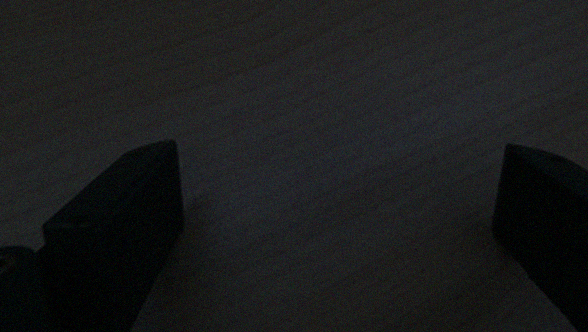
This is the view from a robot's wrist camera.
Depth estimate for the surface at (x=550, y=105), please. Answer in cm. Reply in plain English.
Roughly 11.9 cm.

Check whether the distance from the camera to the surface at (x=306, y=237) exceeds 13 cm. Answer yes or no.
no

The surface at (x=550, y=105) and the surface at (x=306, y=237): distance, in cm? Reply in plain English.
About 8.2 cm apart.

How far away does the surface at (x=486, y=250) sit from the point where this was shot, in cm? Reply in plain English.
Maybe 10.1 cm.

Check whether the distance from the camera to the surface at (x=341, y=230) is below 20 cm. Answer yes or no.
yes

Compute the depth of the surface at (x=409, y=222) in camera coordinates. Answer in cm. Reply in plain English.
The camera is 10.4 cm from the surface at (x=409, y=222).

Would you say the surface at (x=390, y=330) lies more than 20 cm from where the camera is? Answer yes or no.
no

